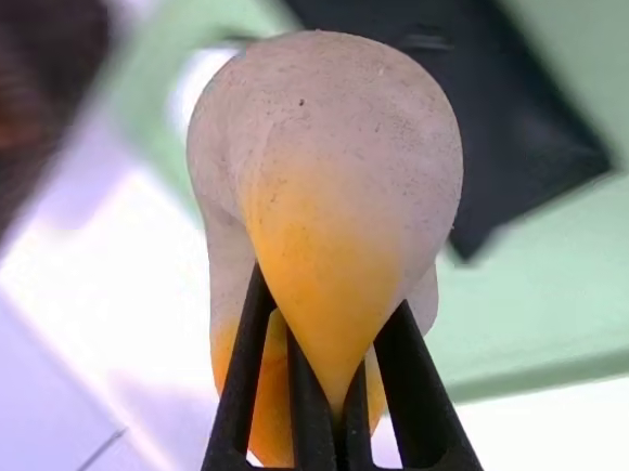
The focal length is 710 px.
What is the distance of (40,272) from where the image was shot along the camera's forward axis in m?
0.684

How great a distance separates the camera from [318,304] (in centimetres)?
9.3

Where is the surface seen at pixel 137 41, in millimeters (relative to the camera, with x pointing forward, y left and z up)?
(400, 102, 110)

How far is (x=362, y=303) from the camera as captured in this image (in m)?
0.094

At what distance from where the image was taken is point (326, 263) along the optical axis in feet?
0.306

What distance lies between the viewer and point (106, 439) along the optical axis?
0.784 meters

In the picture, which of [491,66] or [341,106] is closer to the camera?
[341,106]

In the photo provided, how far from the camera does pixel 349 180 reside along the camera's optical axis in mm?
95

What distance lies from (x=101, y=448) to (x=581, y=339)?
0.609m

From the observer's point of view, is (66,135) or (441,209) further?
(66,135)

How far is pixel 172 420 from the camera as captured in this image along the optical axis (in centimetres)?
68.8

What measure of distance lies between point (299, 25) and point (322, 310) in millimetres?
208

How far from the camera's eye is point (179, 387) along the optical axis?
634mm

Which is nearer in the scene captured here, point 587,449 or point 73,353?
point 587,449

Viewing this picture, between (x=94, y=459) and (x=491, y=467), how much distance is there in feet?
1.664

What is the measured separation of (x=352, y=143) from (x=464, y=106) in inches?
7.03

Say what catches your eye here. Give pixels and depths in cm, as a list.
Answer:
- bun (328, 175): 9.4 cm

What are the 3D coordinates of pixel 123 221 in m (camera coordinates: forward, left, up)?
(0.532, 0.148, 0.011)
